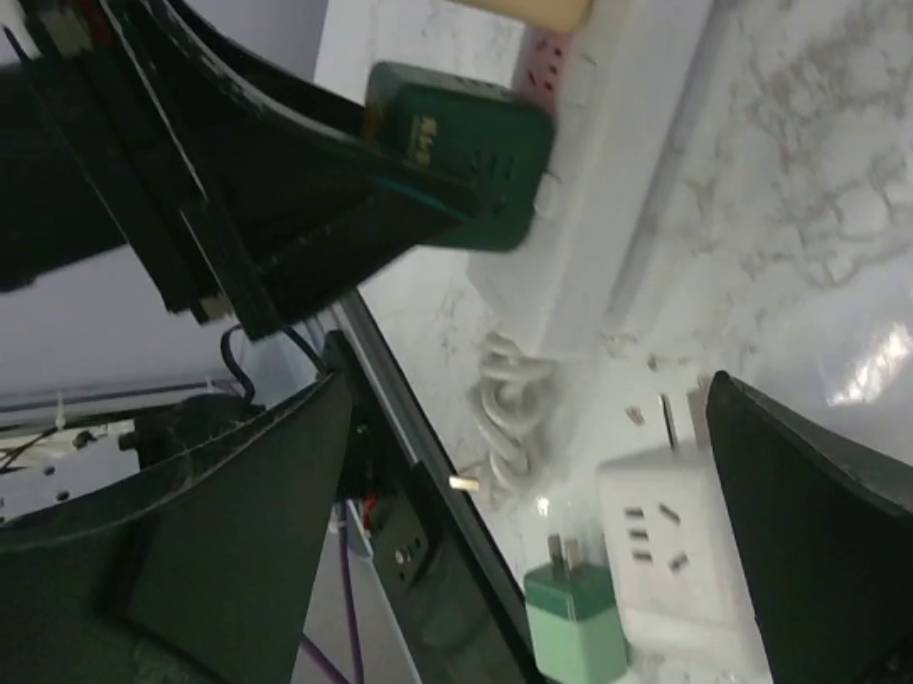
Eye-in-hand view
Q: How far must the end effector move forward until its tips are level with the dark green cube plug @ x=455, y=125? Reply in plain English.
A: The remaining forward travel before the fingers are even with the dark green cube plug @ x=455, y=125 is 10.2 cm.
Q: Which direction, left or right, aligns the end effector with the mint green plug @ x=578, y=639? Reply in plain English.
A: From the hand's current position, the mint green plug @ x=578, y=639 is to the right.
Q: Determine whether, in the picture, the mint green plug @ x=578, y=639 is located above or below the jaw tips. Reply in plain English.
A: In the picture, the mint green plug @ x=578, y=639 is below the jaw tips.
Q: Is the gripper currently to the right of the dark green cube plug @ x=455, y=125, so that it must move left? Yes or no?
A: Yes
